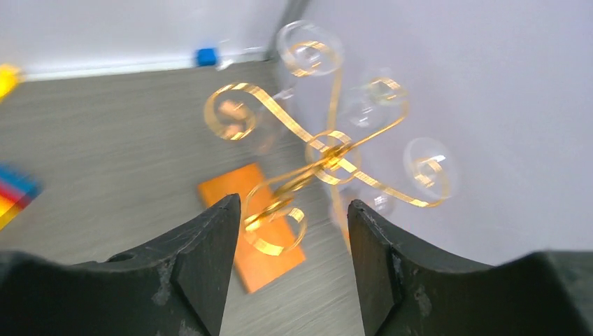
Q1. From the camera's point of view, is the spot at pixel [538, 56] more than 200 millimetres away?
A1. yes

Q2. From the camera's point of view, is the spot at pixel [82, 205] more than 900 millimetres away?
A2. no

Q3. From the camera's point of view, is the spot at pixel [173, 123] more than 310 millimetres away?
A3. yes

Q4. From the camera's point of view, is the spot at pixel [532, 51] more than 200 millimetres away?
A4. yes

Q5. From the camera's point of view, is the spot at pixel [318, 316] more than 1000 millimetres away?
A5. no

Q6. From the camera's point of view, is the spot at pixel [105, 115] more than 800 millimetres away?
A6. no

